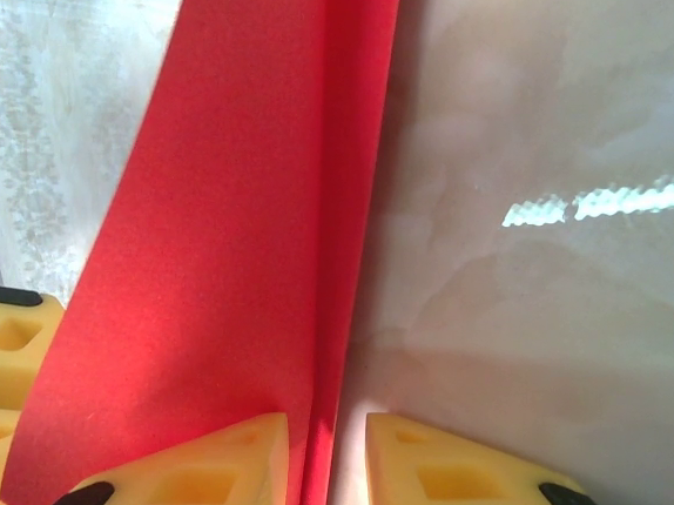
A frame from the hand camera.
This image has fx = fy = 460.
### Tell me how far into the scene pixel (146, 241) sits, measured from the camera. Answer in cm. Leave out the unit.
7.4

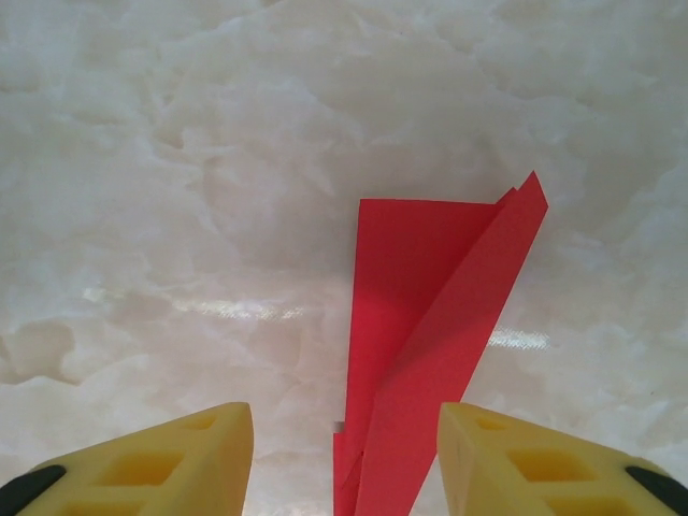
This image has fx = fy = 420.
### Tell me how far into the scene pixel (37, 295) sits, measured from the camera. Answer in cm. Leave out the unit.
18.0

